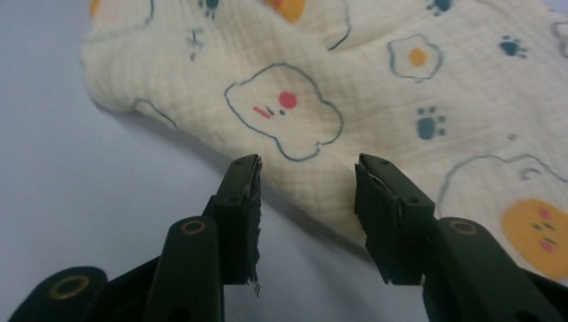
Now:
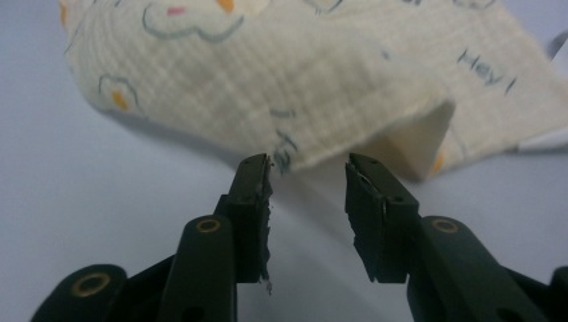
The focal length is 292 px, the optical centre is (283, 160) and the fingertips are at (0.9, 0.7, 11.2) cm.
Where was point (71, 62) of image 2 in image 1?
[88, 58]
